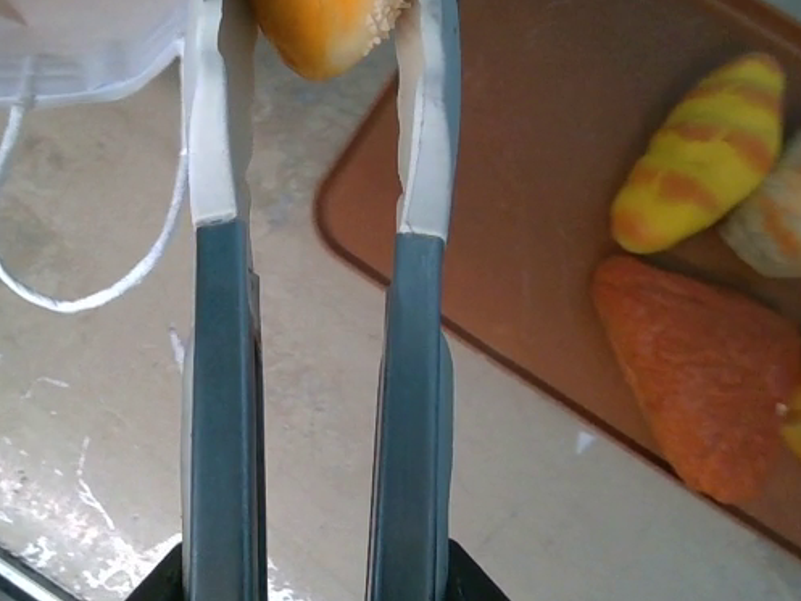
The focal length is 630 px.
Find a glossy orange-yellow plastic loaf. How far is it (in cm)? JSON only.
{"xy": [716, 144], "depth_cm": 32.6}
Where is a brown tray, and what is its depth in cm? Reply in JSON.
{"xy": [581, 62], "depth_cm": 37.8}
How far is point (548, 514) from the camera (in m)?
0.364
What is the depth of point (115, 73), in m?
0.247
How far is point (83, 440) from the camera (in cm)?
37.3
